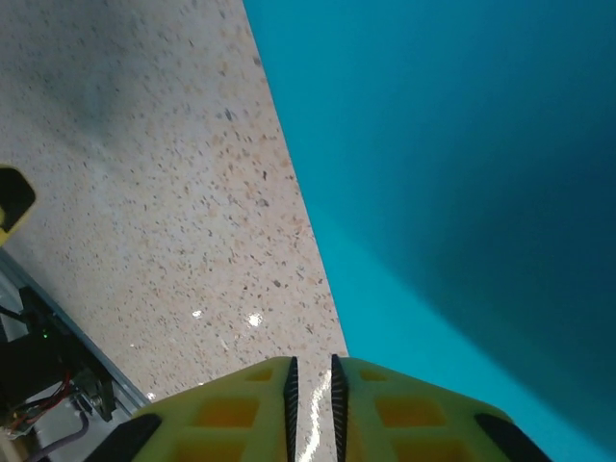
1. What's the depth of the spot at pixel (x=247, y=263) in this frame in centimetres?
17.7 cm
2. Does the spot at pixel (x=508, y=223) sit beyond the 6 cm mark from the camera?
yes
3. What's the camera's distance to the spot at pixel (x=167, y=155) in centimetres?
19.0 cm
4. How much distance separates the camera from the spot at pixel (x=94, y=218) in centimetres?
27.2 cm
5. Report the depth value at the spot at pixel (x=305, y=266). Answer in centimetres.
15.4 cm
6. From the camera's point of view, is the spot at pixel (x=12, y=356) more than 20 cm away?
yes
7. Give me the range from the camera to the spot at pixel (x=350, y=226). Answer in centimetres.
13.4 cm
